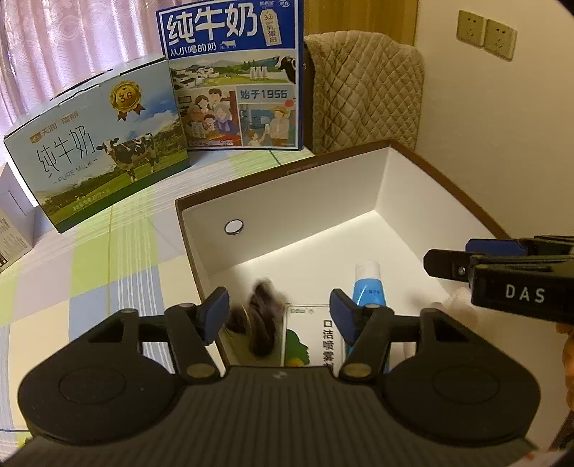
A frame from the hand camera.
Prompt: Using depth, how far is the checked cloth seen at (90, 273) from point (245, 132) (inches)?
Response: 13.1

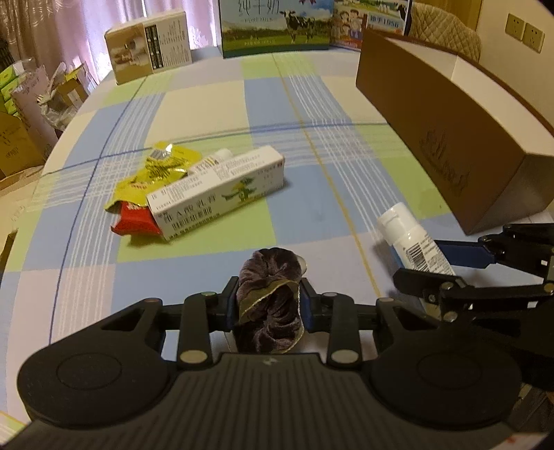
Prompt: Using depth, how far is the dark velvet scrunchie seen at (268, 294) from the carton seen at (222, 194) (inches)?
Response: 4.4

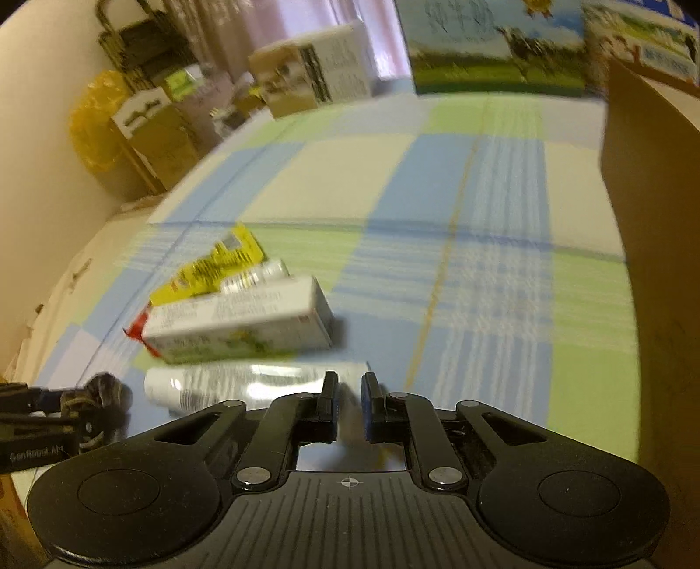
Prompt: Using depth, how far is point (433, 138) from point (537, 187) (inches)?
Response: 5.4

